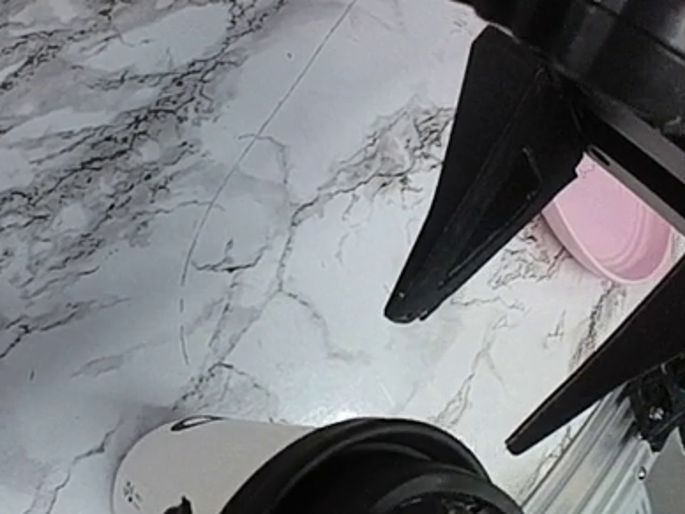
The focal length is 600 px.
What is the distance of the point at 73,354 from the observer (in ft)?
0.639

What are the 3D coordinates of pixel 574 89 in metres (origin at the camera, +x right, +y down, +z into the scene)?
(0.055, -0.038, 0.129)

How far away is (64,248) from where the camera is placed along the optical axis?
19.9 centimetres

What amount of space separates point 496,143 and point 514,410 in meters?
0.224

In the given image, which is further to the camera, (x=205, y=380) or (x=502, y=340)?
(x=502, y=340)

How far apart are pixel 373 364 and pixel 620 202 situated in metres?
0.264

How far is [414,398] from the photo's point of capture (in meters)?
0.278

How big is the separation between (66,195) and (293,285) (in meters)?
0.101

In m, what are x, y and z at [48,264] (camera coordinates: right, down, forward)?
(-0.104, 0.003, 0.194)

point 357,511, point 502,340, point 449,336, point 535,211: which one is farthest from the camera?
point 502,340

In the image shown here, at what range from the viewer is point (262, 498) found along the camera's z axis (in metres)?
0.101

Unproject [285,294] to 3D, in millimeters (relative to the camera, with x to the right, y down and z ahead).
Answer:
(-24, 16, 249)

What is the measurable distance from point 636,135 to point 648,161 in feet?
0.098

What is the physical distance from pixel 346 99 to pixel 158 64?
97 millimetres

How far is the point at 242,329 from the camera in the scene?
235 mm

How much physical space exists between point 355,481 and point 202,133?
0.569 ft

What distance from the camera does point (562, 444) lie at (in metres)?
0.342

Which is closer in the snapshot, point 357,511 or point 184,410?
point 357,511

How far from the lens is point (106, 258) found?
0.208 metres

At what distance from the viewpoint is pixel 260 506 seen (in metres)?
0.100

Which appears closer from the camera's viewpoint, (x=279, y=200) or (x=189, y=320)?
(x=189, y=320)

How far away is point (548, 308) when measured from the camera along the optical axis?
0.351 metres

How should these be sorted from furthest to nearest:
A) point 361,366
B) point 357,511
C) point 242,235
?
point 361,366, point 242,235, point 357,511
